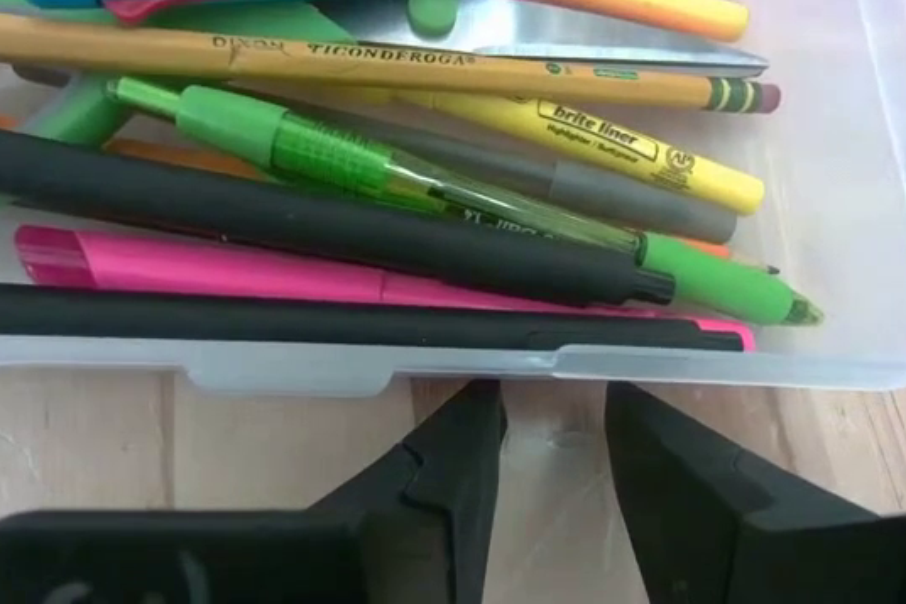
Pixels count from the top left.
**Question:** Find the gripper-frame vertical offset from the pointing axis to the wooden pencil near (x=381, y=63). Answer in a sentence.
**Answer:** The gripper's vertical error to the wooden pencil near (x=381, y=63), expressed in its own frame, is 2.4 inches up.

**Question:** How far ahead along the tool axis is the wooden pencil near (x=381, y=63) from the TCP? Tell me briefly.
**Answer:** 0.8 inches or so.

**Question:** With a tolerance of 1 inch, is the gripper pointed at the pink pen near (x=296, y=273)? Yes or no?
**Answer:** No.

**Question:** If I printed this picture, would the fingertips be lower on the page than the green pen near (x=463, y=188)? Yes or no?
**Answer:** Yes.

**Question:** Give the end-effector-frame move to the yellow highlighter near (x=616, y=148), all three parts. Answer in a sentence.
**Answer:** 0.6 inches to the right, 1.8 inches up and 1.1 inches forward to get there.

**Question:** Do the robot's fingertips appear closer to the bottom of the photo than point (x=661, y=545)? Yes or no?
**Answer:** No.

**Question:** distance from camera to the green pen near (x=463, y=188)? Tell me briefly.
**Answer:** Approximately 4.2 inches.

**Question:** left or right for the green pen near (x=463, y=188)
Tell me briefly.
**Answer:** Left, I think.

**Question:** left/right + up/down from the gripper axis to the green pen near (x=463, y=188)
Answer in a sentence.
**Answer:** Aligning the claw with the green pen near (x=463, y=188) in the gripper's own frame takes 0.7 inches to the left and 1.5 inches up.

